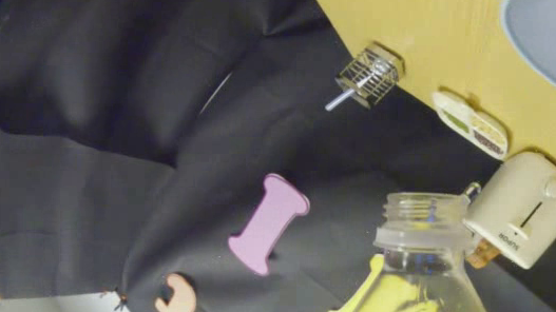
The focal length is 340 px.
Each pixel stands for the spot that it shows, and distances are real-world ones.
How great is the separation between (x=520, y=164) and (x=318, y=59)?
25.06 inches

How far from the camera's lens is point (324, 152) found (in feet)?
2.773

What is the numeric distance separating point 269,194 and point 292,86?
1.092 feet

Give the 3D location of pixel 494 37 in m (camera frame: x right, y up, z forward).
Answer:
(0.213, 0.168, 0.302)

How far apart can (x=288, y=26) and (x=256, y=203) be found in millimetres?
593

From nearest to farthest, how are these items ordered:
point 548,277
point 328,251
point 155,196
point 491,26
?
point 491,26
point 548,277
point 328,251
point 155,196

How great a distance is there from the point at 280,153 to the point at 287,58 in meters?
0.311

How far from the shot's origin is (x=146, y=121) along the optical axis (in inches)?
38.75

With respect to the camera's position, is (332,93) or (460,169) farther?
(332,93)

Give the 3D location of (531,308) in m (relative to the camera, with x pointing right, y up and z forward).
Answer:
(0.543, -0.374, 0.518)

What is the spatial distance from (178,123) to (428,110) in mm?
744

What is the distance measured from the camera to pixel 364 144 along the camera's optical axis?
79.7cm

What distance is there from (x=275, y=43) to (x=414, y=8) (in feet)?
2.047

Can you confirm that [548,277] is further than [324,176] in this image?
No

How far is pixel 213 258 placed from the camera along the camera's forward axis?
0.977 metres

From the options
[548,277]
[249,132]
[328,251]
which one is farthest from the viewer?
[249,132]

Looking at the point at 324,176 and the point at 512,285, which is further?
the point at 324,176

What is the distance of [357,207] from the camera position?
78.6 centimetres

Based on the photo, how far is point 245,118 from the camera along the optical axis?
972mm

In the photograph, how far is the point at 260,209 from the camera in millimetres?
915

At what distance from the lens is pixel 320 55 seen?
890mm

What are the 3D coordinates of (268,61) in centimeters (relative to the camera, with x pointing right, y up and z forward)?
(-4.9, 31.7, 96.9)

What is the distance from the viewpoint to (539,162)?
368 mm
